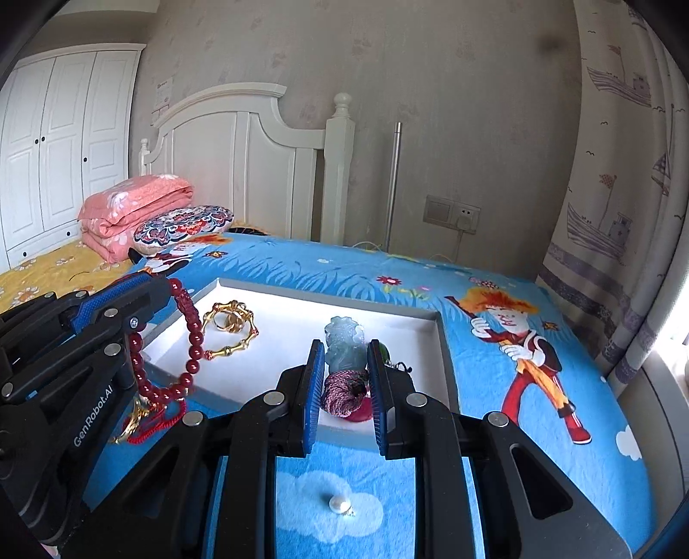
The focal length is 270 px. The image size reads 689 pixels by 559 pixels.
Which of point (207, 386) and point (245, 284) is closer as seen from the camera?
point (207, 386)

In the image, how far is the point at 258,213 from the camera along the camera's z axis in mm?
1021

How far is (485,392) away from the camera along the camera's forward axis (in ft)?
0.760

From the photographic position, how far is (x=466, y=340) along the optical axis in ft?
1.017

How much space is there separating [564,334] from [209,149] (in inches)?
55.60

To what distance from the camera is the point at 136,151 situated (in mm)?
1377

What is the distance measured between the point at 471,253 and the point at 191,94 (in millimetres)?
1595

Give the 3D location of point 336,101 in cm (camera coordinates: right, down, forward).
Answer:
(-3.4, -59.6, 71.9)

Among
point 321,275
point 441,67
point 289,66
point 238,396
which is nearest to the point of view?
point 238,396

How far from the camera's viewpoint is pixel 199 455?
49 millimetres

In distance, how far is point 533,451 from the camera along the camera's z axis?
1.81 inches

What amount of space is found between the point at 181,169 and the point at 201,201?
0.879 ft

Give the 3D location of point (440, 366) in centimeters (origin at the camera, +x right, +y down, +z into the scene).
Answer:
(9.4, 8.2, 24.6)

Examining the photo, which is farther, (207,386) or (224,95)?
(224,95)

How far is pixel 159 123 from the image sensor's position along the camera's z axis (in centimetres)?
107.5

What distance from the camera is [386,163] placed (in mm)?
796

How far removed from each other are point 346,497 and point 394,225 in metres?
0.823
